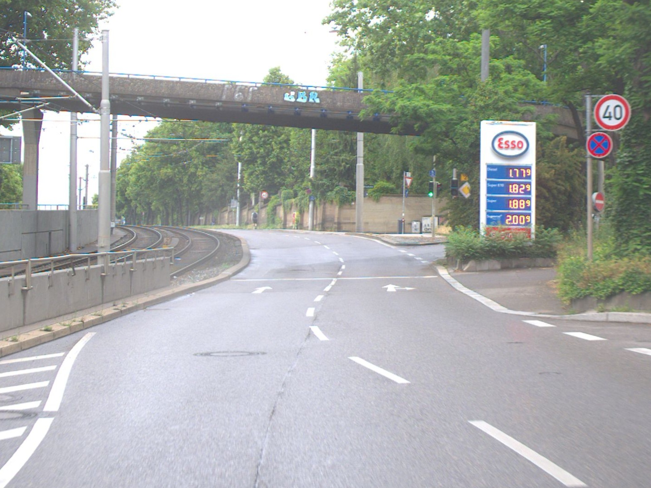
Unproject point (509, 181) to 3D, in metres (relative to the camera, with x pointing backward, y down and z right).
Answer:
(-50.76, -2.01, 5.94)

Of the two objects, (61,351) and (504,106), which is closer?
(61,351)

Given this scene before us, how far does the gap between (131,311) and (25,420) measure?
49.0ft

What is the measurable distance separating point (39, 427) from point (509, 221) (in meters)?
39.9

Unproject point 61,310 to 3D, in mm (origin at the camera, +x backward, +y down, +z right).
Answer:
(-23674, 988, -3971)

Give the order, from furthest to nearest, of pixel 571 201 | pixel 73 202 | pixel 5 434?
pixel 73 202, pixel 571 201, pixel 5 434

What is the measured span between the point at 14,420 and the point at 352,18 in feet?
172

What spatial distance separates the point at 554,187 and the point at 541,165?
6.24 ft

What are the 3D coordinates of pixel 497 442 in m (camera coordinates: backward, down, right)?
(-10.75, 1.34, 1.17)

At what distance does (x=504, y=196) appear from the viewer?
5076cm

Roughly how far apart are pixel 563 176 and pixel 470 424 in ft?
135

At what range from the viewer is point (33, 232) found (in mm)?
58144

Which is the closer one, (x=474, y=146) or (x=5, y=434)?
(x=5, y=434)

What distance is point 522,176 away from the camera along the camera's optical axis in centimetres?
5086

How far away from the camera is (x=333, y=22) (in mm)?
63839

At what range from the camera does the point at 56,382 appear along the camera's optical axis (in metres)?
15.6

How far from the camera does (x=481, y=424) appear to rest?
11898 millimetres

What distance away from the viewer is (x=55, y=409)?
13.3m

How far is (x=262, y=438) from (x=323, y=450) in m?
0.68

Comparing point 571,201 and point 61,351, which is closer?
point 61,351

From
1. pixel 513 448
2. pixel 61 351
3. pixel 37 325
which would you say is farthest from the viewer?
pixel 37 325

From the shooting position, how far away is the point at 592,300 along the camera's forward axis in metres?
24.9

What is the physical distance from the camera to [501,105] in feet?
171
